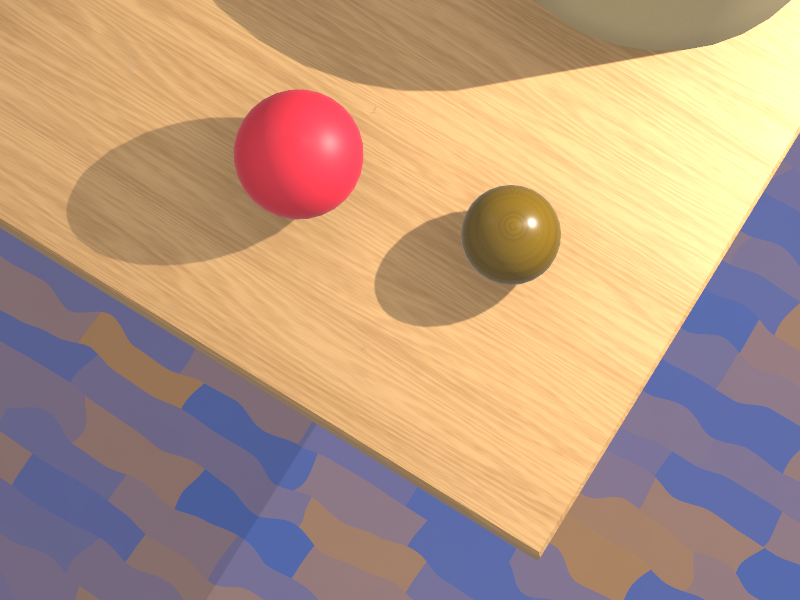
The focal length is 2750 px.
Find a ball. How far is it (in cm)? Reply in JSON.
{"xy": [298, 154], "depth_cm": 137.4}
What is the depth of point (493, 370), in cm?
142.5
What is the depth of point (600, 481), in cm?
221.0
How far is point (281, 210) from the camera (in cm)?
139.4
